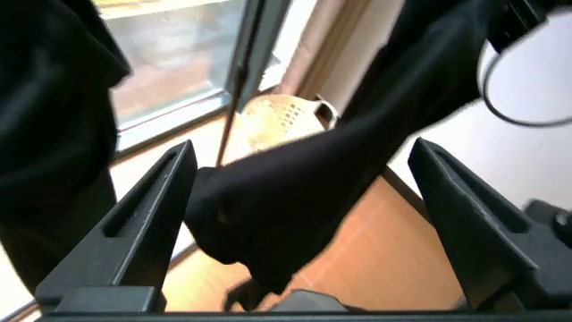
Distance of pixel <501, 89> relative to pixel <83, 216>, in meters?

1.442 meters

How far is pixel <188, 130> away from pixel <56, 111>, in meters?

1.379 meters

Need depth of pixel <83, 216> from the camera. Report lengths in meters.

0.315 meters

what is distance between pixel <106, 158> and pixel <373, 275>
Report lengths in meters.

1.394 meters

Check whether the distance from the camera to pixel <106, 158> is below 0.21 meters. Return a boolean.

false

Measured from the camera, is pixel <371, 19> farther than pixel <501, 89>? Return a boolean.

true

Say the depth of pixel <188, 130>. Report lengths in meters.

1.565 meters

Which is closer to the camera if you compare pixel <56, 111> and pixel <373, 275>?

pixel <56, 111>

